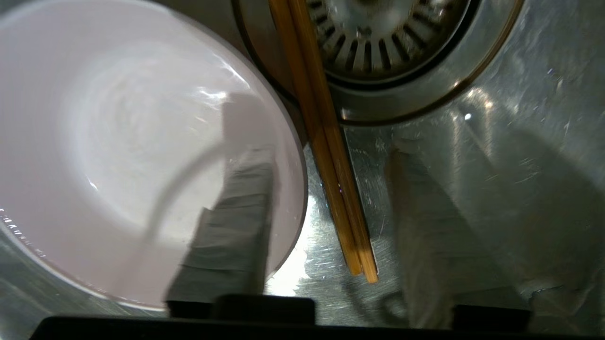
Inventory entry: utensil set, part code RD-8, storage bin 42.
> How distant is the chopsticks at pixel column 302, row 71 from the point at column 262, row 41 (centimeters)? Round it.
2
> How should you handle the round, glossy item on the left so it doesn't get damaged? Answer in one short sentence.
Grip it gently by the rim and avoid knocking it against anything hard, as it may chip.
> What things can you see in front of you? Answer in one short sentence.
I can see a white dish, a pair of wooden chopsticks, a drain and my two gripper fingers.
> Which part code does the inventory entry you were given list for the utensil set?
Part code RD-8
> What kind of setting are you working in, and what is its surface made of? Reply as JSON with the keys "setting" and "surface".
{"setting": "sink", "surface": "metal"}
